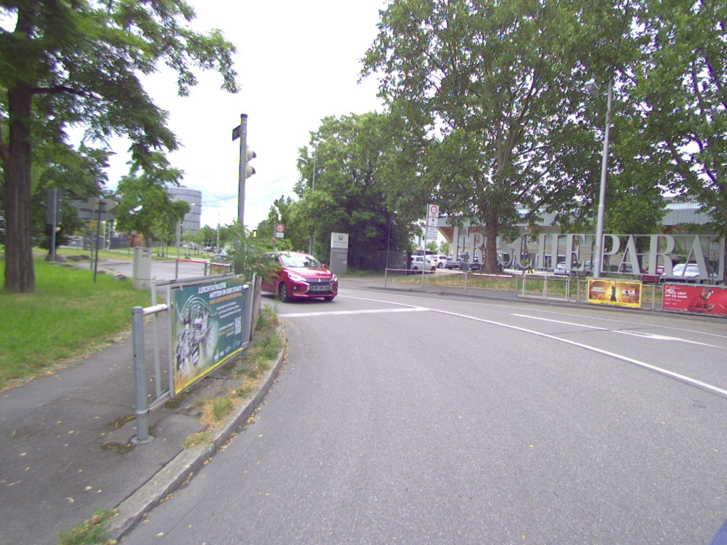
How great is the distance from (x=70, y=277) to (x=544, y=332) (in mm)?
12975

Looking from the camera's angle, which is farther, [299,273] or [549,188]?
[549,188]

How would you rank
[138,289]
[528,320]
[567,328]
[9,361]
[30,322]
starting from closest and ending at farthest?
[9,361]
[30,322]
[567,328]
[528,320]
[138,289]

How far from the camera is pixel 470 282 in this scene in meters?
25.1

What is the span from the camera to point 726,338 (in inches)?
352

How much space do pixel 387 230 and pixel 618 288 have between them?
31.3 metres

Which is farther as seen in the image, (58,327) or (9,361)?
(58,327)

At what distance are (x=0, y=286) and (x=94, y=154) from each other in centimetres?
3429

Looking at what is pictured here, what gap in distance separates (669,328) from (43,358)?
11.3m

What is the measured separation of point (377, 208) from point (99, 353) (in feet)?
107

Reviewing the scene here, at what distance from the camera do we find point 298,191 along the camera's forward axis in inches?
1587

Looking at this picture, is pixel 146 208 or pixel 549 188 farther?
pixel 146 208

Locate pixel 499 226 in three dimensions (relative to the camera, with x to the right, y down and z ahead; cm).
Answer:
(840, -277, 2881)

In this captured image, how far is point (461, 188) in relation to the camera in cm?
2234

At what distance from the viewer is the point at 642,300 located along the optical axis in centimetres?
1616

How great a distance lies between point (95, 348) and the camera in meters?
6.14

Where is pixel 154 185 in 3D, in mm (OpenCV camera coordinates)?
(-25070, -10087, 57302)

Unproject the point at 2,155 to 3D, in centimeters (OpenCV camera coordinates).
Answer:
(-752, -236, 1006)

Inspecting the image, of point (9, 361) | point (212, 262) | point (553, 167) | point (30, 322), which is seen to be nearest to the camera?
point (9, 361)

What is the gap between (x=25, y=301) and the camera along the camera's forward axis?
8.58m

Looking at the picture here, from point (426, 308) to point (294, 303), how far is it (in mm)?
3731

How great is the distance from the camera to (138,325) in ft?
11.7

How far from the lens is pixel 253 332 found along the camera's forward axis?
299 inches
